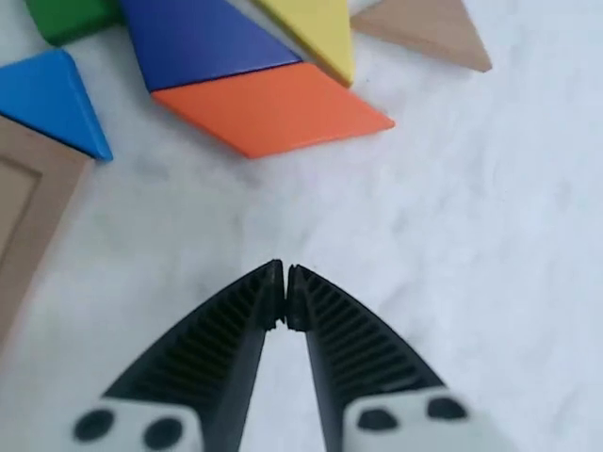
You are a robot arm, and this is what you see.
distance camera the tan triangle at (x=424, y=29)
A: 3.0in
B: 5.3in
-> B
distance camera the orange parallelogram at (x=273, y=109)
A: 3.5in
B: 7.7in
C: 11.3in
D: 5.2in
-> D
distance camera point (x=57, y=358)
A: 1.6in
B: 2.9in
C: 0.9in
D: 5.4in
-> D
distance camera the tray at (x=29, y=197)
A: 23.2in
B: 11.0in
C: 5.2in
-> C
distance camera point (x=91, y=299)
A: 5.4in
B: 3.8in
-> A
distance camera point (x=6, y=298)
A: 10.8in
B: 22.2in
C: 5.2in
-> C
Please tell me the depth of point (x=375, y=120) as seen from the camera.
A: 3.5in
B: 5.3in
-> B
